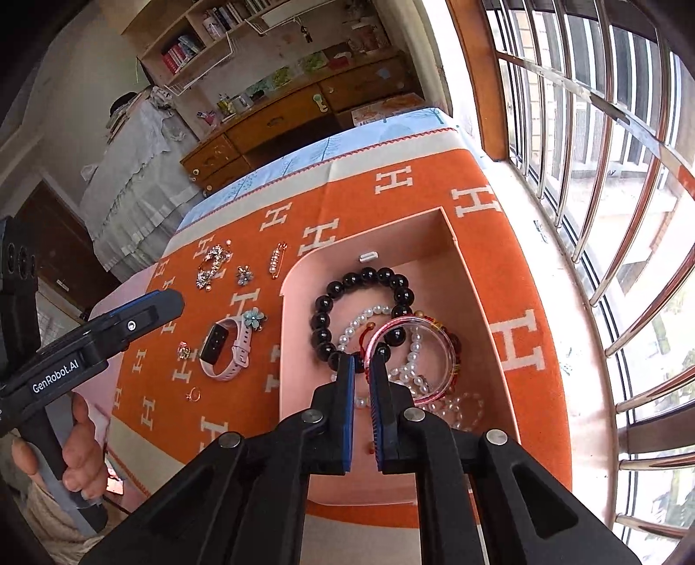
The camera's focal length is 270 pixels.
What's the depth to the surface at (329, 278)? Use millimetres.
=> Approx. 227 millimetres.
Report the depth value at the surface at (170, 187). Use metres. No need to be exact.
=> Approx. 1.10 metres.
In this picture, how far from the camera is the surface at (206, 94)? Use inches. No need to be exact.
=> Approx. 43 inches.
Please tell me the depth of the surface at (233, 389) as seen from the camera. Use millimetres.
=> Approx. 228 millimetres.
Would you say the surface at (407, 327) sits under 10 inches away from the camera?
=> Yes.
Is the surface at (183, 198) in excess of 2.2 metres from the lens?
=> No.
